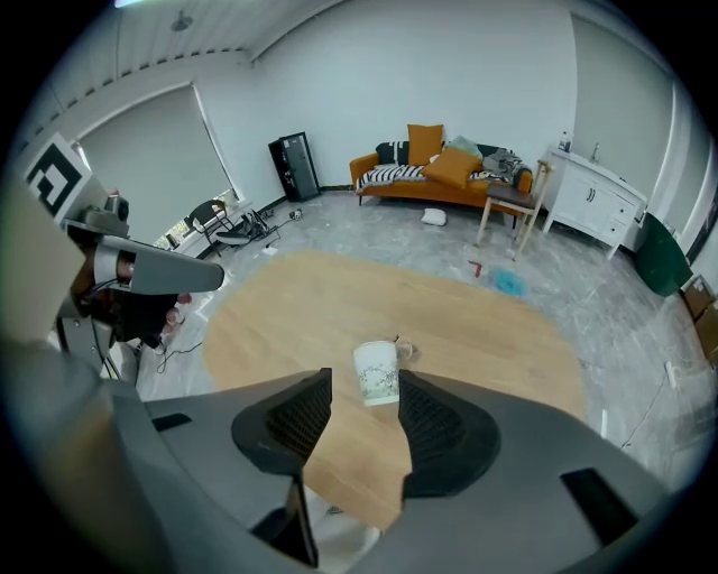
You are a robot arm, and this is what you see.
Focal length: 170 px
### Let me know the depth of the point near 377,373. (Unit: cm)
21.9 cm

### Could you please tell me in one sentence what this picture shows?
A gripper reaches over a wooden table with a patterned cup on it, in a room with furniture along the walls.

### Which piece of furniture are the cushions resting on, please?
The orange sofa

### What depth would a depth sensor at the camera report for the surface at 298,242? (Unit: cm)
156.1 cm

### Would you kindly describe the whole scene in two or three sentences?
A wide-angle view shows a room with white walls and a shiny grey floor, with a light wooden table in the middle and a gripper's two dark fingers in the foreground. A light-coloured patterned cup stands on the table near the fingers. Towards the back are an orange sofa with cushions, a wooden chair and a white cabinet, while robotic equipment is visible on the left.

